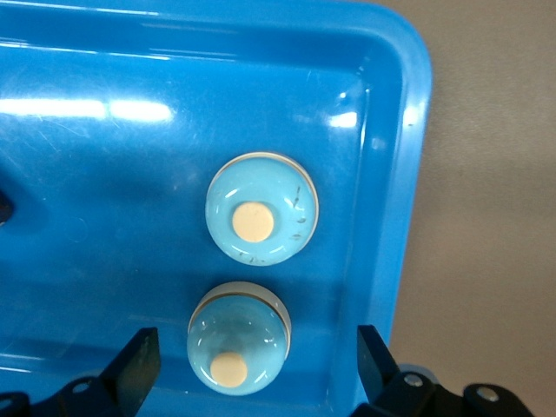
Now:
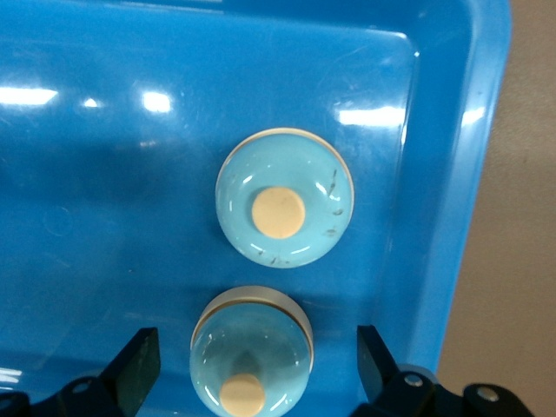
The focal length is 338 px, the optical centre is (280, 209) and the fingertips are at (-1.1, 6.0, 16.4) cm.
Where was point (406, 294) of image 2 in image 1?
[363, 286]
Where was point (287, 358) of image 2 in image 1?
[267, 340]
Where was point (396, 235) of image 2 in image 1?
[355, 237]
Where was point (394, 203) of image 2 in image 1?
[354, 211]
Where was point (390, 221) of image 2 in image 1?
[351, 224]
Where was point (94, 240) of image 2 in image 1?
[106, 245]
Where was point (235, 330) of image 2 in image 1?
[224, 318]
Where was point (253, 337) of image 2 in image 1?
[238, 323]
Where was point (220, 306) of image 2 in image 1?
[211, 298]
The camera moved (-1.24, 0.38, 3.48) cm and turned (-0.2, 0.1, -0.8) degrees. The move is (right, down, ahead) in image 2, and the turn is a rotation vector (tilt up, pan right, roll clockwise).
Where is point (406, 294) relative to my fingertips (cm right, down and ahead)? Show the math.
Same point in image 1: (363, 286)
Lens distortion: small
Corrected for the turn = (363, 286) rotated by (0.2, -0.1, 0.8) degrees = (361, 286)
Parallax in x = 361 - 406 = -45 px
Pixels from centre = 361 - 280 = 81 px
Depth = (focal length * move right - pixels from centre * move ahead) / parallax = (338 * (-1.24) - 81 * 3.48) / (-45) = (-419.12 - 281.88) / (-45) = -701 / (-45) = 15.6 cm
Right of the camera = (x - centre x) * depth / focal length = (406 - 280) * 15.6 / 338 = 5.8 cm
Down from the camera = (y - centre y) * depth / focal length = (294 - 209) * 15.6 / 338 = 3.9 cm
Offset = (right, down, depth) - fingertips = (5.8, 3.9, 15.6) - (-1.1, 6.0, 16.4) = (6.9, -2.1, -0.8) cm
Would closing now pinch that exact spot? no
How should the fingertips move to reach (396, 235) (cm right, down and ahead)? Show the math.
Same point in image 1: (355, 237)
Lens distortion: small
Corrected for the turn = (355, 237) rotated by (0.2, -0.1, 0.8) degrees = (354, 237)
Parallax in x = 354 - 396 = -42 px
Pixels from centre = 354 - 280 = 74 px
Depth = (focal length * move right - pixels from centre * move ahead) / parallax = (338 * (-1.24) - 74 * 3.48) / (-42) = (-419.12 - 257.52) / (-42) = -676.64 / (-42) = 16.1 cm
Right of the camera = (x - centre x) * depth / focal length = (396 - 280) * 16.1 / 338 = 5.5 cm
Down from the camera = (y - centre y) * depth / focal length = (235 - 209) * 16.1 / 338 = 1.2 cm
Offset = (right, down, depth) - fingertips = (5.5, 1.2, 16.1) - (-1.1, 6.0, 16.4) = (6.6, -4.8, -0.3) cm
Would closing now pinch that exact spot? no
